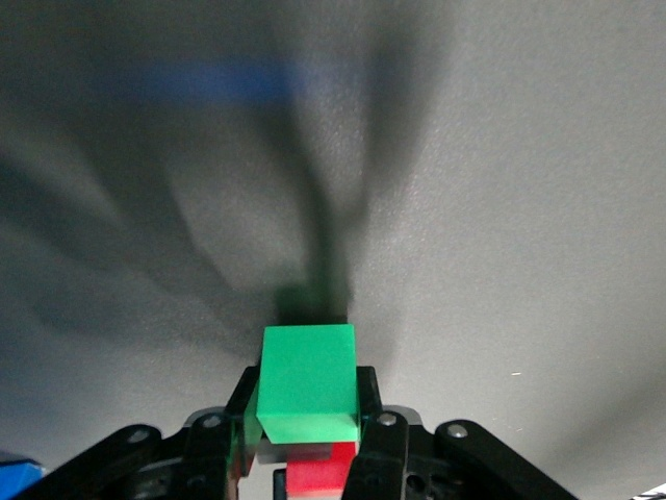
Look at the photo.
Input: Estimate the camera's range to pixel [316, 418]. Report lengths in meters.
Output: 0.131 m.
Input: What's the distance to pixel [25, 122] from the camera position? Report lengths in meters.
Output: 0.097 m.
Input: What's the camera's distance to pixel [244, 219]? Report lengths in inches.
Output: 4.9 in.
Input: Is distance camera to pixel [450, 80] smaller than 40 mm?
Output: No.
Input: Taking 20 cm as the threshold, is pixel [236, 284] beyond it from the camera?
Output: No.
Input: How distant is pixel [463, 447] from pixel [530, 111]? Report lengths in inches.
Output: 3.5 in.
